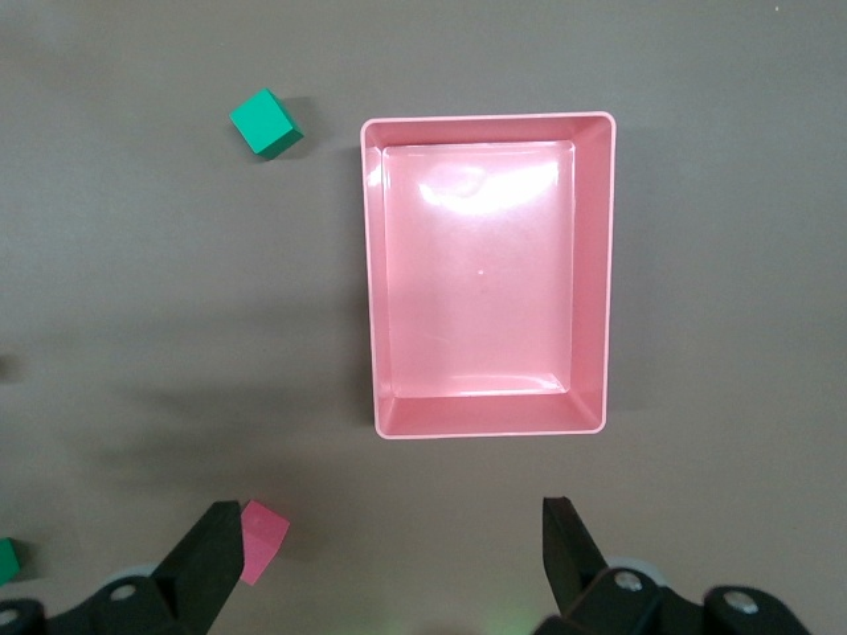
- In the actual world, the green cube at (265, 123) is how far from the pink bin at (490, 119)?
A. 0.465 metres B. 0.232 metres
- B
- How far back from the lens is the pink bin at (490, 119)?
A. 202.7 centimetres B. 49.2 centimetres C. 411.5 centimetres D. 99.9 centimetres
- B
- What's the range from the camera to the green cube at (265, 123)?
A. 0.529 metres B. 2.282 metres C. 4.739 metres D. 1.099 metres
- A
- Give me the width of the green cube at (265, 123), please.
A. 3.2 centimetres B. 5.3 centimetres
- B
